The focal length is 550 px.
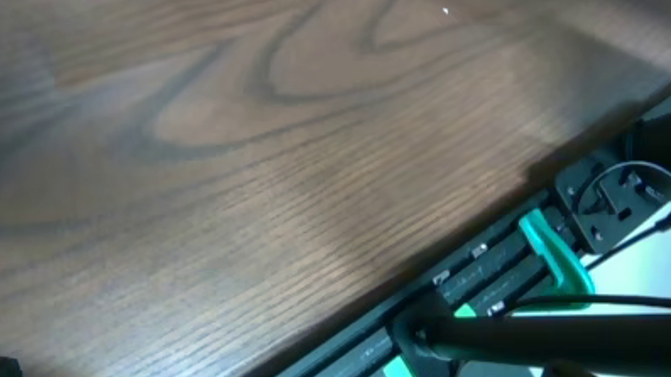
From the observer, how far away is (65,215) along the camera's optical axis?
312 millimetres

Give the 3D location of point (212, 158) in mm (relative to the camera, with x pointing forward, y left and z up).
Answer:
(356, 82, 20)

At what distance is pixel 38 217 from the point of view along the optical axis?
1.002 ft

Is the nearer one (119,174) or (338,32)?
(119,174)

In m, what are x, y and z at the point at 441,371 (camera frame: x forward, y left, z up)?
(0.360, -0.067, -0.117)

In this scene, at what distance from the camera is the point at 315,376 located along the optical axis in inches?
13.00

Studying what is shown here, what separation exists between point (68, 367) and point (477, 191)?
30.9 cm

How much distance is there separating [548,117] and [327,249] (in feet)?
0.77

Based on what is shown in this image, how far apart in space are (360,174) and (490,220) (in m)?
0.11

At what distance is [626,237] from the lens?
442mm

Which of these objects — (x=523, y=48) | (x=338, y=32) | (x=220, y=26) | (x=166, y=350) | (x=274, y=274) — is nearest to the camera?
(x=166, y=350)

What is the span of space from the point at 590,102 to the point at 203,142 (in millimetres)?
344

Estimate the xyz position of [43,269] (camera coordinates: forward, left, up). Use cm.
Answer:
(30.0, 16.9, -4.7)

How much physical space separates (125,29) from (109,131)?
0.07m

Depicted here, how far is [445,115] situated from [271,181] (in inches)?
6.09

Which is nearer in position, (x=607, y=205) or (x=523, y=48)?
(x=607, y=205)

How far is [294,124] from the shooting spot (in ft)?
1.27

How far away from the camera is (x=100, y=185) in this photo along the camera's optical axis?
0.32m

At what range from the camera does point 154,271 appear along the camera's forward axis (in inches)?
12.79

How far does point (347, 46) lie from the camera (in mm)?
419

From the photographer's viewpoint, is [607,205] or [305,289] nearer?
[305,289]

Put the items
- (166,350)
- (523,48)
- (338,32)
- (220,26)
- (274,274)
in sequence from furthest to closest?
(523,48) → (338,32) → (220,26) → (274,274) → (166,350)

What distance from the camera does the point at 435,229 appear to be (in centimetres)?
41.0
